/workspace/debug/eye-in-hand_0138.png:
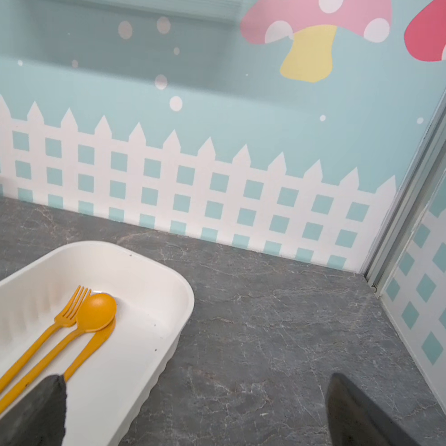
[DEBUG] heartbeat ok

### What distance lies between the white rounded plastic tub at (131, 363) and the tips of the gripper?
about 229 millimeters

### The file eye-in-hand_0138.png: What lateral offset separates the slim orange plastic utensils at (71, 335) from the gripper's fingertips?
left by 124 millimeters

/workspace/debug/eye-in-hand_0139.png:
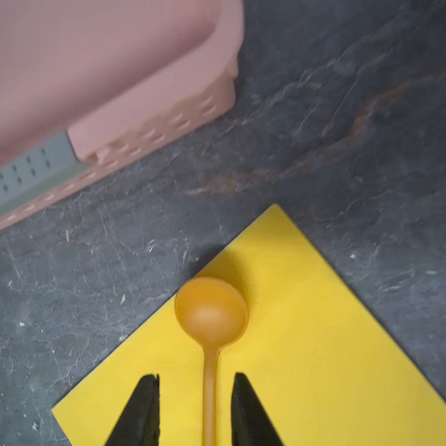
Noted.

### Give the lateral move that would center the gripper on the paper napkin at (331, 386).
right by 76 millimeters

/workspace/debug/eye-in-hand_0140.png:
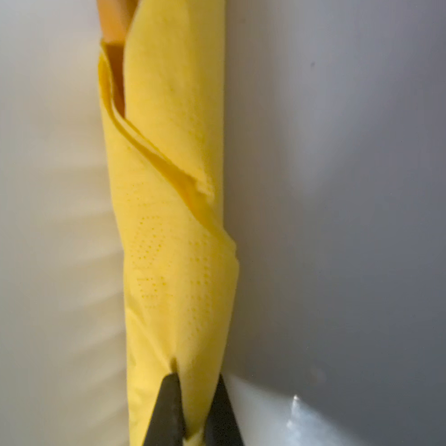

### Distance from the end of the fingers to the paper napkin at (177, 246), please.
about 49 millimeters

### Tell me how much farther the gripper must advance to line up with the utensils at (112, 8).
about 25 millimeters

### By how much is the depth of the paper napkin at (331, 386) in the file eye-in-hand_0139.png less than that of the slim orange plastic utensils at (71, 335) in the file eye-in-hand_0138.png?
143 millimeters

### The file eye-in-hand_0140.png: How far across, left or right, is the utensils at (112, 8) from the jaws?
left by 19 millimeters

